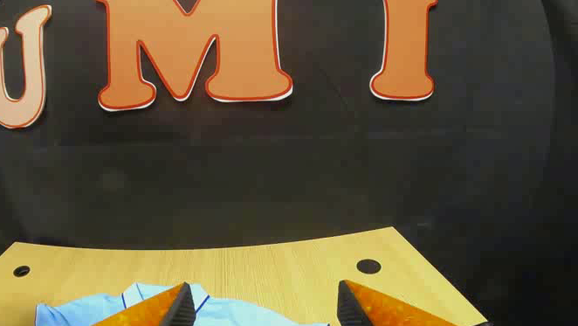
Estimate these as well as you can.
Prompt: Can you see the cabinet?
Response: No.

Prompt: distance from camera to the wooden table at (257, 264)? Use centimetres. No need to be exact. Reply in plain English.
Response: The estimated depth of the wooden table at (257, 264) from the camera is 55 cm.

